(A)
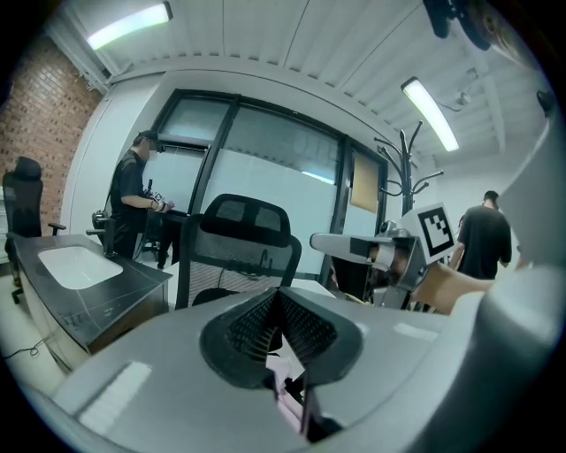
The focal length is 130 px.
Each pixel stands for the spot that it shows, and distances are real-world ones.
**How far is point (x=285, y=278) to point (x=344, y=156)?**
1.85 metres

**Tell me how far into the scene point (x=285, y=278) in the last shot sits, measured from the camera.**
0.57 metres

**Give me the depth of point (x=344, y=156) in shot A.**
1.67 metres

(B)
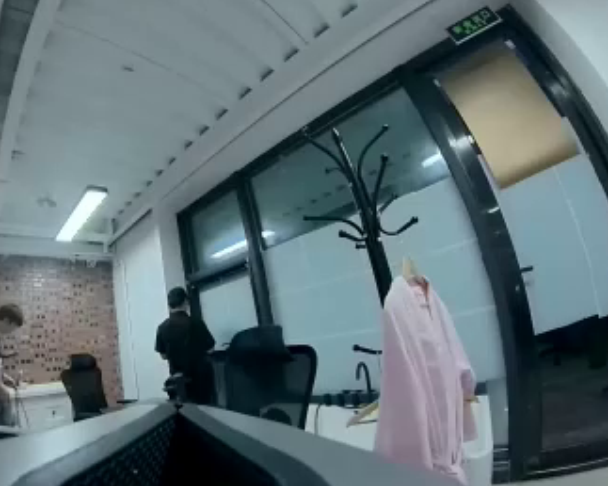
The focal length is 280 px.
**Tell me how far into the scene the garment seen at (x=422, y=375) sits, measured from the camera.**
0.63 metres

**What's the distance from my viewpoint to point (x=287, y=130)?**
2.37 metres

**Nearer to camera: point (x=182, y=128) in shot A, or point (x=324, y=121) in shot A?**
point (x=182, y=128) in shot A

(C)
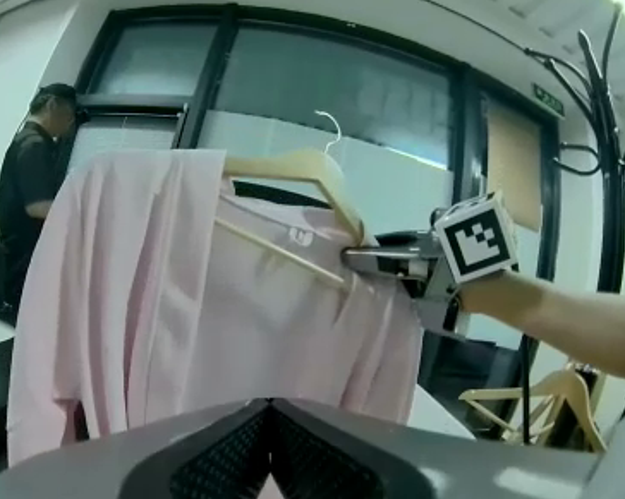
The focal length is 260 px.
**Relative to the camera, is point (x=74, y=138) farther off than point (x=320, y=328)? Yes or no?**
yes

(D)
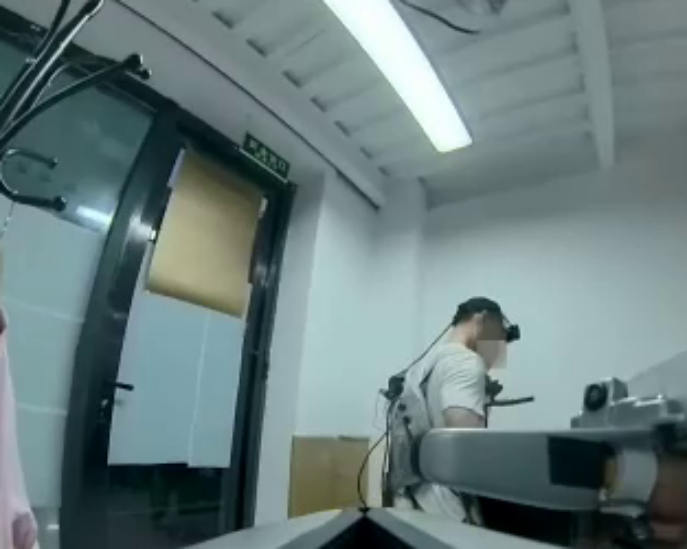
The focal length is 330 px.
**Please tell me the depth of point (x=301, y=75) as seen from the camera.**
1.88 metres

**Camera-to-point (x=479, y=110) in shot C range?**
1.56 metres

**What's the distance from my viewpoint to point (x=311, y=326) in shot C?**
0.30 metres

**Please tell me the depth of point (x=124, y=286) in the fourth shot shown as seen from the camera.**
1.38 metres

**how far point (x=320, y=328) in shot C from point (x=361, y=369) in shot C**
0.08 metres

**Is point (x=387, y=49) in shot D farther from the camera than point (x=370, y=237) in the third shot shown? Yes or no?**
yes

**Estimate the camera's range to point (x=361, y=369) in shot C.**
0.32 metres

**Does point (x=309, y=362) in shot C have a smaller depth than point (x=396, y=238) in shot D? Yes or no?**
yes

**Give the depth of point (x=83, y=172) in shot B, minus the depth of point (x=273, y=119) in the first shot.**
0.63 metres

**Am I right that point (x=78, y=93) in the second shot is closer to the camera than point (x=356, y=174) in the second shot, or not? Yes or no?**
no

